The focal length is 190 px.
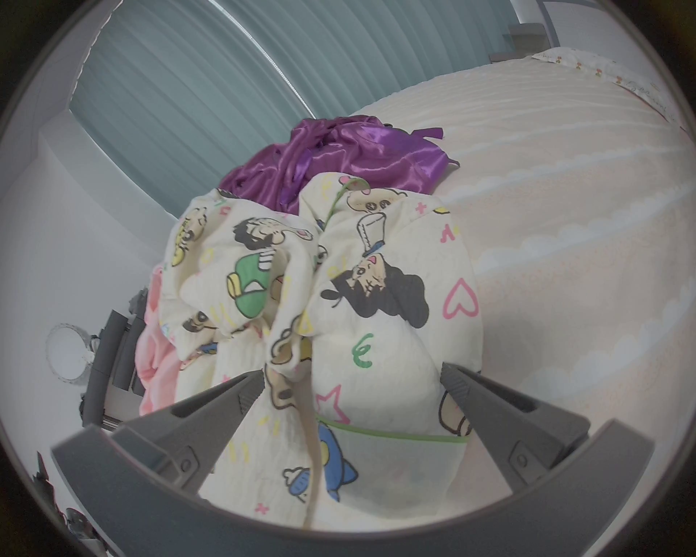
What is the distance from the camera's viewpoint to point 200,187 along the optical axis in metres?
1.29

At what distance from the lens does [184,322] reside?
0.11m

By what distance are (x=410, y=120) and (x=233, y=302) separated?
1.396 feet

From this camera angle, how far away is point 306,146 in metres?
0.18

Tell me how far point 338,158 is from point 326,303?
0.15 meters

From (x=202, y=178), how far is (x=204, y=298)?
72.17 inches

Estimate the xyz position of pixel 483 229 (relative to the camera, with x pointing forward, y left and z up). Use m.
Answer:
(0.108, -0.092, 0.034)

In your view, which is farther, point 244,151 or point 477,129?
point 244,151

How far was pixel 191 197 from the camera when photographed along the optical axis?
1.34 metres

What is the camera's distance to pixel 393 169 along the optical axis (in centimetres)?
15.1

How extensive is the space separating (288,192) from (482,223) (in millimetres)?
176

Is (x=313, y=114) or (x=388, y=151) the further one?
(x=313, y=114)

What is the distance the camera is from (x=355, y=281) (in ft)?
0.36

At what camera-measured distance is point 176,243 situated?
0.366 ft

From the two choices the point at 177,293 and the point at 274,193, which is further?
the point at 274,193

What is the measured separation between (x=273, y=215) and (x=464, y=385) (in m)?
0.16

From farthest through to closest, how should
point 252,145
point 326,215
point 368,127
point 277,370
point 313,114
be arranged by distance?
point 252,145
point 313,114
point 368,127
point 326,215
point 277,370

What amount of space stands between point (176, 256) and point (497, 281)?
21.3cm

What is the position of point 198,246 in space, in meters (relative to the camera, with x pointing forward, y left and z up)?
(0.114, 0.110, 0.024)

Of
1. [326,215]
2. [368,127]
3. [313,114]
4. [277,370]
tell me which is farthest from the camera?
[313,114]

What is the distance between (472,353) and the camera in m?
0.08

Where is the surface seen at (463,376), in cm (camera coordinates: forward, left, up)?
(6.4, -4.8, -4.0)

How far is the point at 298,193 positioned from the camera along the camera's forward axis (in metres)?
0.18
